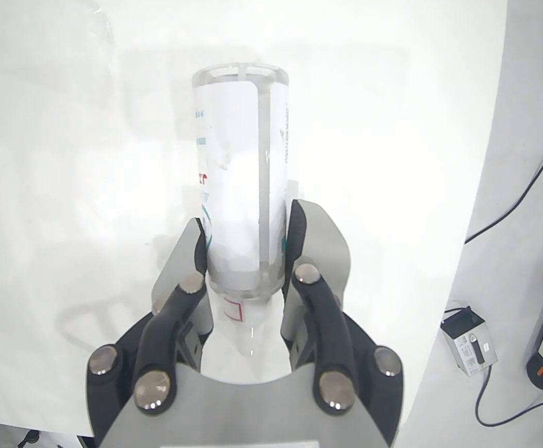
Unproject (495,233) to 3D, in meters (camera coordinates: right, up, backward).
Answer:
(0.732, -0.036, -0.822)

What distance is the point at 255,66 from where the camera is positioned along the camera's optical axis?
3.27 inches

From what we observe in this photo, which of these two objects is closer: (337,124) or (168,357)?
(168,357)

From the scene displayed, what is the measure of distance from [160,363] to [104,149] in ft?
0.372

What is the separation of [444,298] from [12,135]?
27.3 cm

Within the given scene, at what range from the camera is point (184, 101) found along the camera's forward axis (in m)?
0.118

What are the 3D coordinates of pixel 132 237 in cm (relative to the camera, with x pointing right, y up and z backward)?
(-8.1, -0.9, -14.1)

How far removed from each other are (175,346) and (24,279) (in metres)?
0.154

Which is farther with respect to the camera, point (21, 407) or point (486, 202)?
point (486, 202)

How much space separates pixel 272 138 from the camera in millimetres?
93

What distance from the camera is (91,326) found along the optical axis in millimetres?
161

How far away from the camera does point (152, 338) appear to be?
6.7 cm

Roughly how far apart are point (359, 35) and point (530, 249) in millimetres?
1157

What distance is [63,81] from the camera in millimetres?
111

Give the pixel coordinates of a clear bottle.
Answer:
(244, 159)

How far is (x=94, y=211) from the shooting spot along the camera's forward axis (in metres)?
0.135

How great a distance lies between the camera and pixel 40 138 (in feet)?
0.392

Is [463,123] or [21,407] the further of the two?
[21,407]
